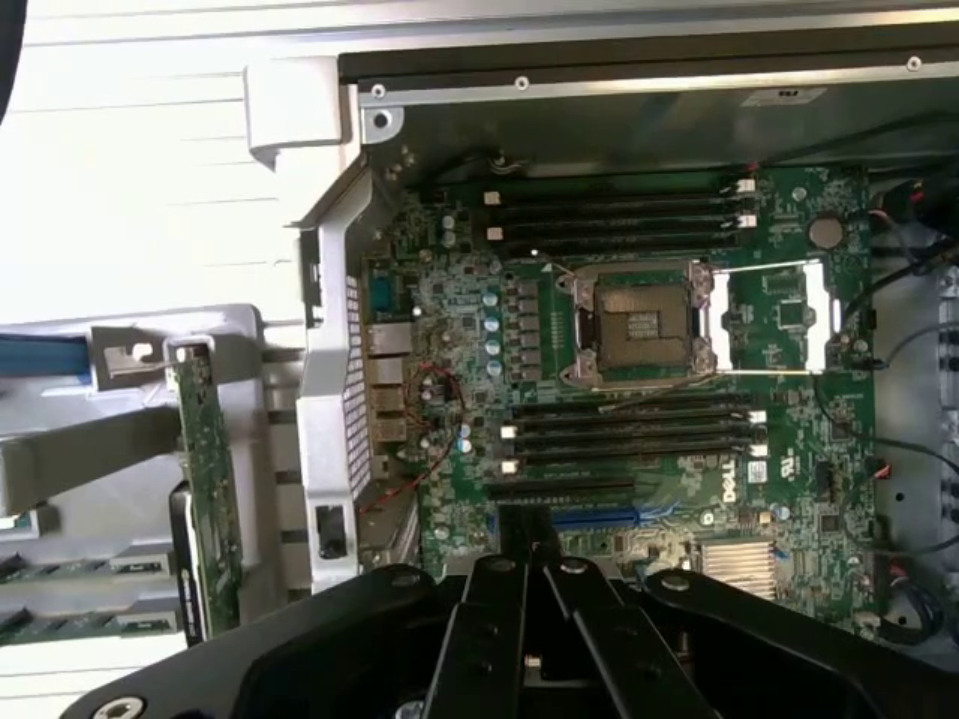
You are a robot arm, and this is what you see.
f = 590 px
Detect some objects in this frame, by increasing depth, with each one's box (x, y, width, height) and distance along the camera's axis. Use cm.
- green circuit board: [169, 345, 74, 292]; 31.8 cm
- CPU socket: [557, 261, 158, 130]; 35.5 cm
- green circuit board: [363, 168, 512, 467]; 35.6 cm
- silver heatsink: [703, 539, 73, 62]; 36.0 cm
- green circuit board: [0, 556, 168, 30]; 36.4 cm
- green circuit board: [0, 610, 177, 37]; 37.1 cm
- grey plastic computer part: [0, 304, 286, 316]; 37.5 cm

